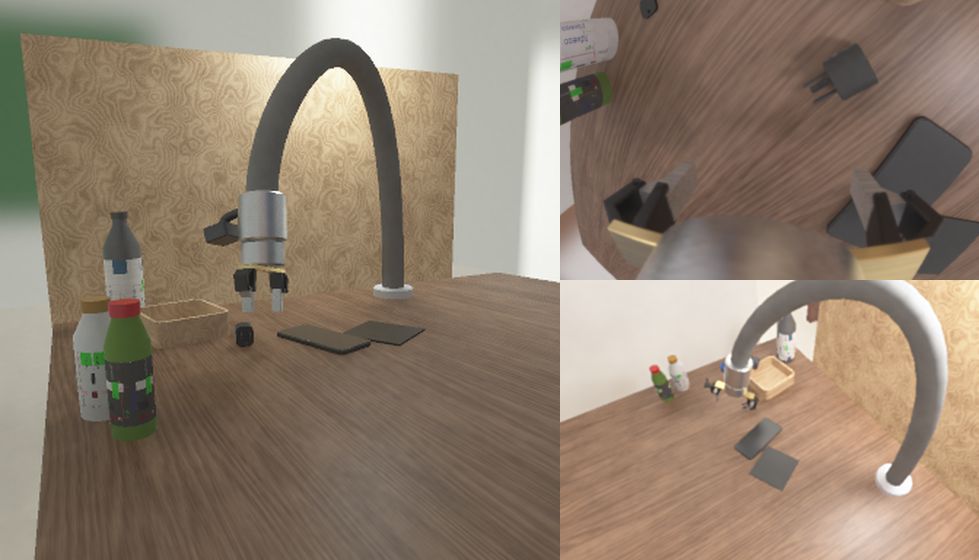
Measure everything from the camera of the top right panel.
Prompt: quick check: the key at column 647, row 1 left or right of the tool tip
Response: Left.

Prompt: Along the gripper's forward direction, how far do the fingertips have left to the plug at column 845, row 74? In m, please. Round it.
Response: 0.02 m.

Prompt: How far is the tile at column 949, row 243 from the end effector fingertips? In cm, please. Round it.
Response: 24 cm.

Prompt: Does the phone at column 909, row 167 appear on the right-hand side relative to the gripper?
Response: Yep.

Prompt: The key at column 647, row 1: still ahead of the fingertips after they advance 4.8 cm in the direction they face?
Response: Yep.

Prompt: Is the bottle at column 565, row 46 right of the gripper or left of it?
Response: Left.

